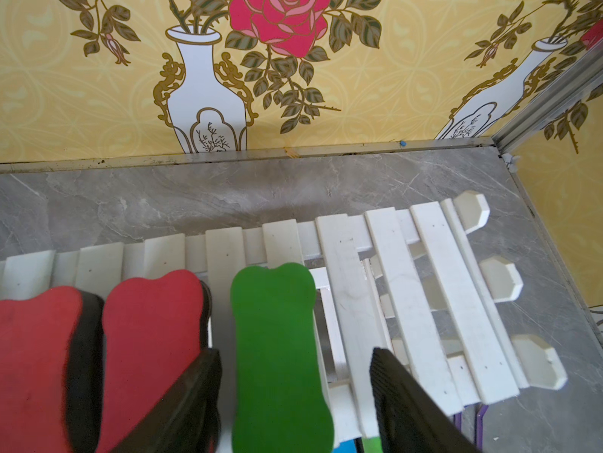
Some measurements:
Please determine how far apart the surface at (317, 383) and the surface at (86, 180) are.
0.521 metres
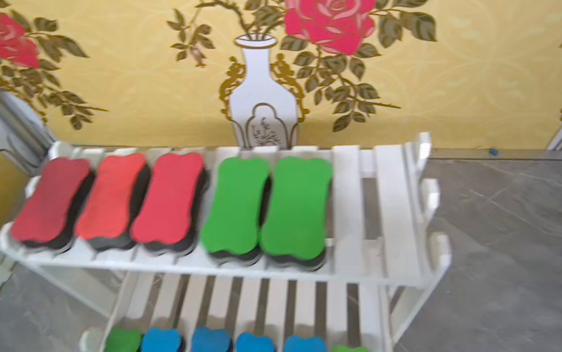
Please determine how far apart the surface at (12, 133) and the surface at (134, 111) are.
0.269 metres
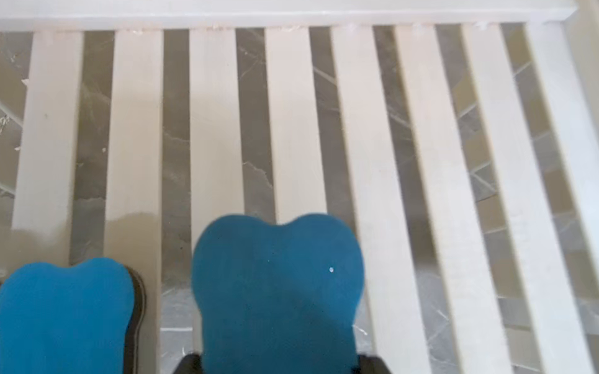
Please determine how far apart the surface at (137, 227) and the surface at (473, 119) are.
0.147 metres
